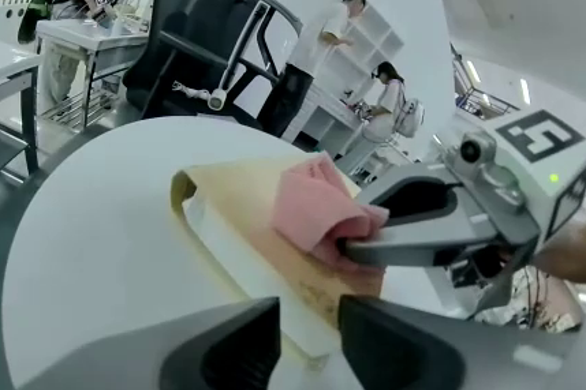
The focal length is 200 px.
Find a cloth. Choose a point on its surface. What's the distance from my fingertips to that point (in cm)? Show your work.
Where the fingertips would meet: pixel (321, 288), depth ≈ 11.0 cm
Cloth: pixel (316, 205), depth ≈ 11.5 cm
Forward = object depth − fingertip depth = 11.5 − 11.0 = 0.5 cm
Right of the fingertips ≈ -0.3 cm
Down from the fingertips ≈ -4.7 cm
Straight-line distance = √(forward² + right² + down²) = √(0.5² + (-0.3)² + (-4.7)²) = 4.7 cm
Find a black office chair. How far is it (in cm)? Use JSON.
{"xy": [205, 25], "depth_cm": 77.4}
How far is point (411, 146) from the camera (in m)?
3.486
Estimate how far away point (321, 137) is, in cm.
308.2
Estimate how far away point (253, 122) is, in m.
1.035
